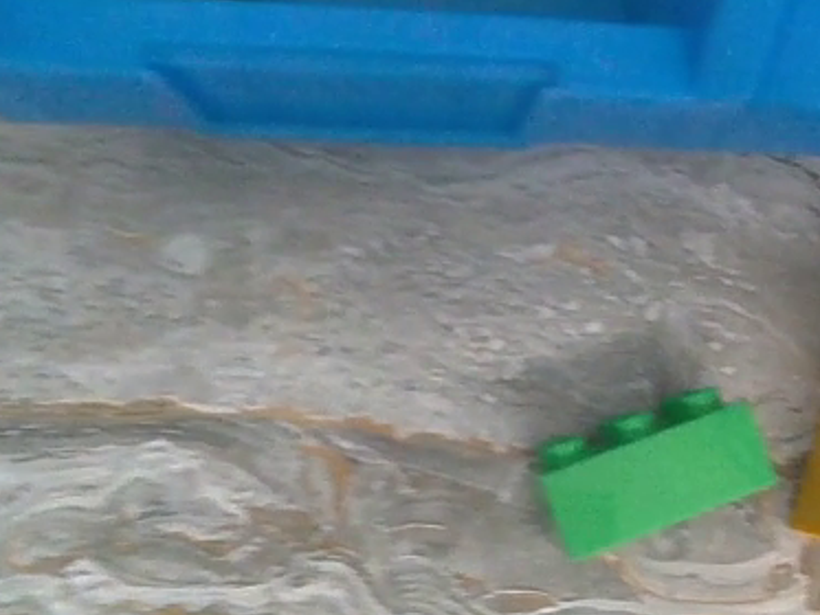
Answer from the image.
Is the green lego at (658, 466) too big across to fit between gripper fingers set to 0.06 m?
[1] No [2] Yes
1
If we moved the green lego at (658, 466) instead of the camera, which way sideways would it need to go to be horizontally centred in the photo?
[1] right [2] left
2
